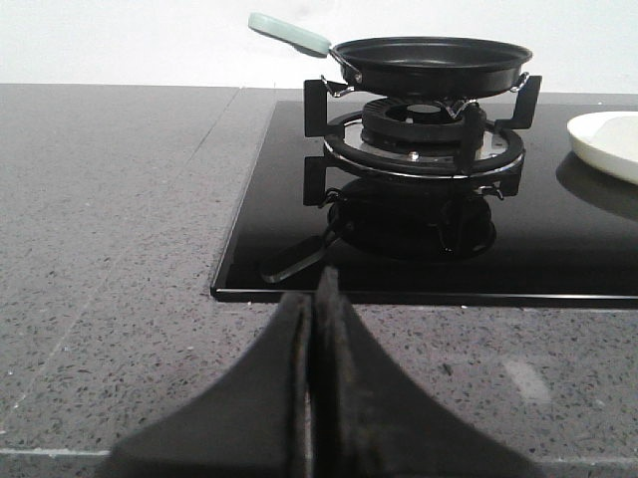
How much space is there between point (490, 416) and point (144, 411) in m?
0.129

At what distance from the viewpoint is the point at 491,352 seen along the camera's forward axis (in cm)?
21.5

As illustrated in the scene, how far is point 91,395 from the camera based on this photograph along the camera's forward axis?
190 mm

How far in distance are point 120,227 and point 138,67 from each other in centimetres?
45.2

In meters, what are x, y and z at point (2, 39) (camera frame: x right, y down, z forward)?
(-0.434, -0.243, 0.672)

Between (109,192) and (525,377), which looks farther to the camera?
(109,192)

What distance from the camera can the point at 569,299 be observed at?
0.808 ft

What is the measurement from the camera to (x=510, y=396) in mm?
192

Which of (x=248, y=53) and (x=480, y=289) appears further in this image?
(x=248, y=53)

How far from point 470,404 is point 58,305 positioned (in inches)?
7.68

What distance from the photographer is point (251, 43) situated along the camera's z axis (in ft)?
2.220

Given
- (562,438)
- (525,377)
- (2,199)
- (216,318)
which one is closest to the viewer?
(562,438)

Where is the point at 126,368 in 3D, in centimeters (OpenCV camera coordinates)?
(-8.0, 6.3, 20.3)

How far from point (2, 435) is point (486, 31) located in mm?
687

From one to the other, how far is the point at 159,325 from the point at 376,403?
17.9 cm

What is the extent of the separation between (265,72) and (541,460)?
0.621 m

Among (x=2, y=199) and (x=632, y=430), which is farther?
(x=2, y=199)

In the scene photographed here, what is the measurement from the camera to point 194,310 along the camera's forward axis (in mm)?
239

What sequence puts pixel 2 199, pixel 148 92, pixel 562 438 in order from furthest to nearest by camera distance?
pixel 148 92 > pixel 2 199 > pixel 562 438

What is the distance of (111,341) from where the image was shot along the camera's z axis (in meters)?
0.218

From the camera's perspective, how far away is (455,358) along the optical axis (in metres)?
0.211

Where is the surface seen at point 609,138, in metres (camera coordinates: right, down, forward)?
(0.256, -0.069, 0.436)

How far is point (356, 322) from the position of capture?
10.4cm
